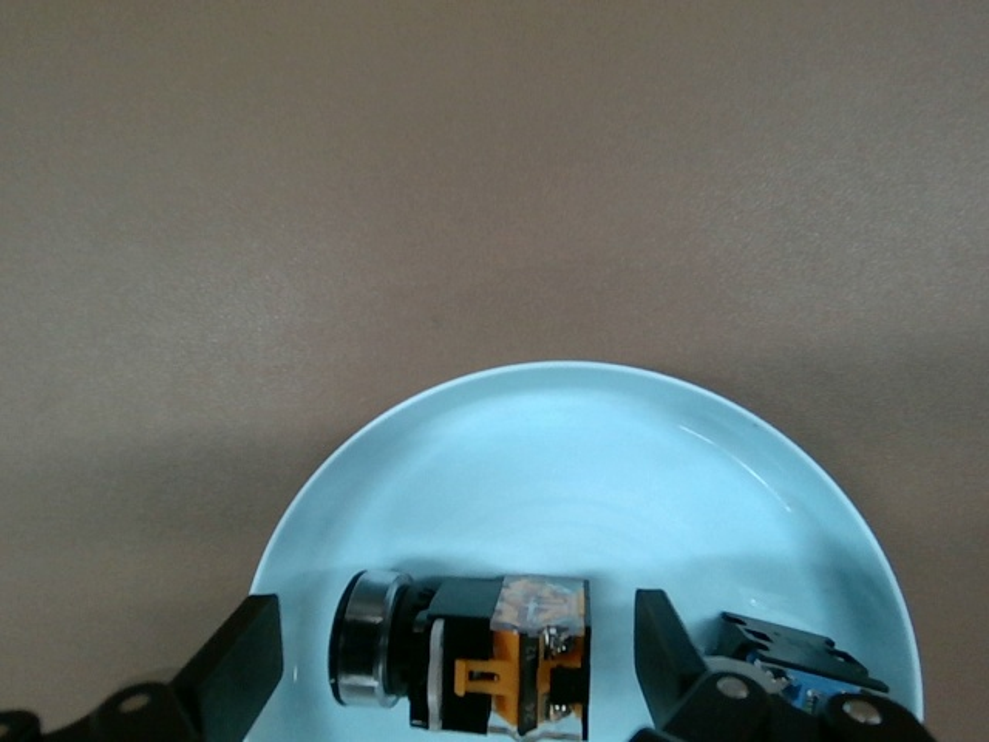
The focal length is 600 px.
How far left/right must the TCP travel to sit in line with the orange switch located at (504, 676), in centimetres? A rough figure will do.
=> right by 1
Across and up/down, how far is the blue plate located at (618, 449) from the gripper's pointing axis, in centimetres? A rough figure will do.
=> right by 5, then up by 4
